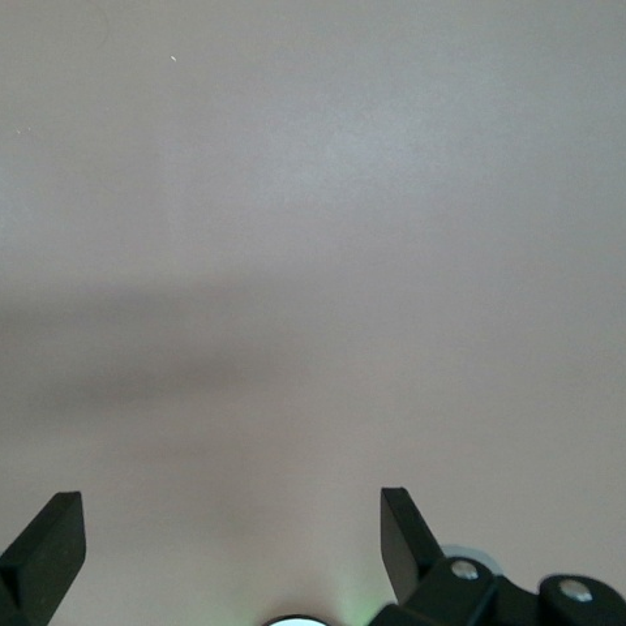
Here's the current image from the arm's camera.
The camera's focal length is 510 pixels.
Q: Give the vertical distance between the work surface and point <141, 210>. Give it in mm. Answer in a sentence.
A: Measured up from the work surface, point <141, 210> is at 0 mm.
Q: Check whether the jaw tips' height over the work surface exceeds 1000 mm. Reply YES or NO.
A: NO
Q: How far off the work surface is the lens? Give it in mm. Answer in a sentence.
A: The camera is 611 mm above the work surface.
